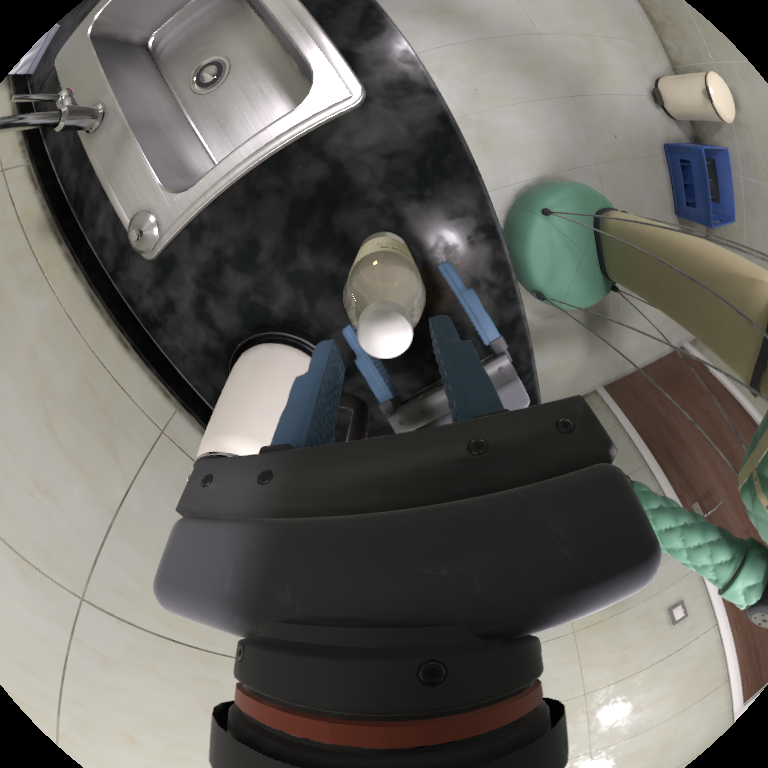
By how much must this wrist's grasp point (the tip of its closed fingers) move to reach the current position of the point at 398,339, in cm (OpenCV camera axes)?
(0.8, -0.5, 1.5)

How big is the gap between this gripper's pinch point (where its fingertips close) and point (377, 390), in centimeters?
10.8

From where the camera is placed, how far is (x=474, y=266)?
13.66 inches

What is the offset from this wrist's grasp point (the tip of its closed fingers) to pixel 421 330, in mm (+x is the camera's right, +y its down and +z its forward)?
(52, -54, 253)

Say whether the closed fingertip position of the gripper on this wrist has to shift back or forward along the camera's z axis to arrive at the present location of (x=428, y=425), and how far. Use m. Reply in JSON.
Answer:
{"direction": "forward", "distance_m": 0.086}

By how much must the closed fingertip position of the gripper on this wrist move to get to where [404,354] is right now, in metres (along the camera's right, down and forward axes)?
(0.030, -0.023, 0.277)

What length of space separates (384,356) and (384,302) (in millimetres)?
32

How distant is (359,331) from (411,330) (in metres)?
0.029

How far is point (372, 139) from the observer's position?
0.829ft

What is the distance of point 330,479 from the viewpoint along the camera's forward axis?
0.201ft

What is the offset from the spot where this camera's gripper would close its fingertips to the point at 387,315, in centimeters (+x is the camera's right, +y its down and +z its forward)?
(0.1, -1.7, 0.6)

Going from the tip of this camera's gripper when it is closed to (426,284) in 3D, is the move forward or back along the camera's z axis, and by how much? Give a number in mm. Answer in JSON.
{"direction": "forward", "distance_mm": 213}

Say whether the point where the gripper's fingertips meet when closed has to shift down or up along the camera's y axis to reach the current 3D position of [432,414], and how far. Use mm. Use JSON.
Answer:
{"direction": "down", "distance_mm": 45}

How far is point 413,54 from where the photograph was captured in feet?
0.589

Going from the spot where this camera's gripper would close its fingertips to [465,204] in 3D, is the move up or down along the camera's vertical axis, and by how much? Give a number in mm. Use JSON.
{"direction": "up", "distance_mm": 195}

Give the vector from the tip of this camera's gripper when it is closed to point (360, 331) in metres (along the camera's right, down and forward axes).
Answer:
(-0.014, -0.009, 0.011)

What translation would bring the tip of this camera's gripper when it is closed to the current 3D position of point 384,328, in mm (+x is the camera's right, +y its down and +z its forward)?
(0, -10, 10)

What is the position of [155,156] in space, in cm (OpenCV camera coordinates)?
(-33.2, -33.0, 24.0)

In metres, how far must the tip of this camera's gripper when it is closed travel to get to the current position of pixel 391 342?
0.017
